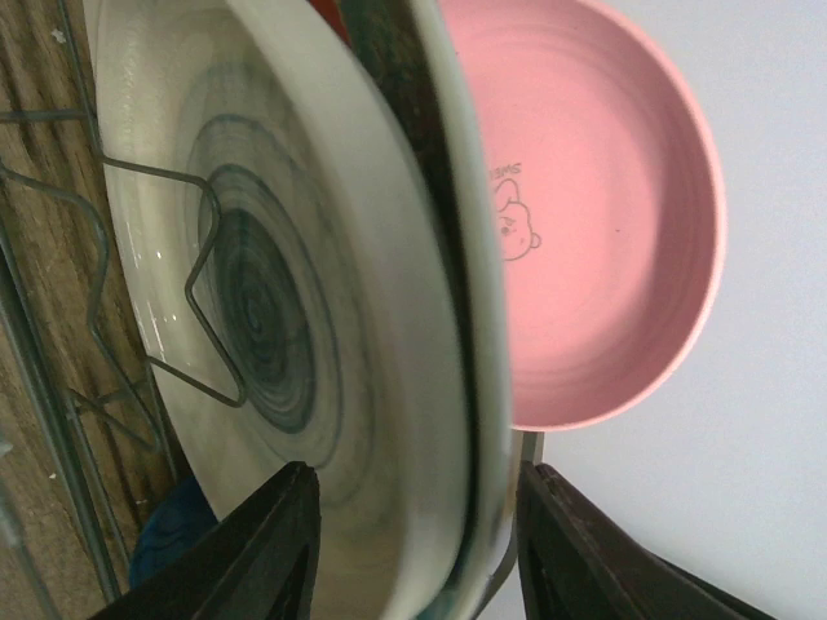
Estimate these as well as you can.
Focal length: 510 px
[request] Is the pink plate at (x=595, y=220) sitting left or right of the fingertips?
[reply] right
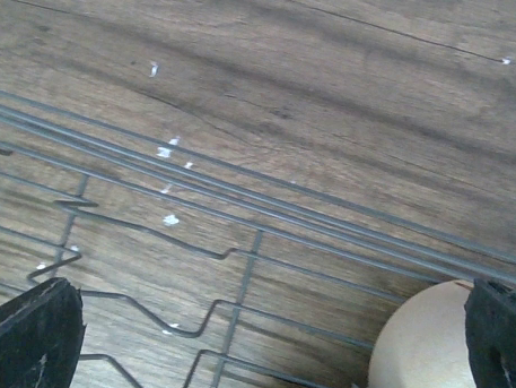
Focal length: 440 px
[request] Is the bowl at (x=422, y=362) sitting left or right of the fingertips?
[reply] right
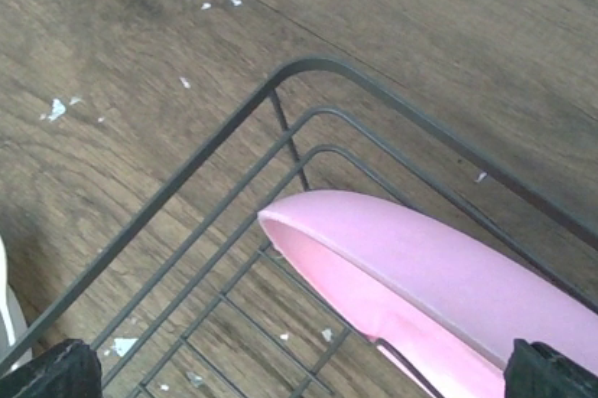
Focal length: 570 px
[request] Is the glossy pink plate at (x=457, y=287) sitting left or right of the fingertips?
[reply] right
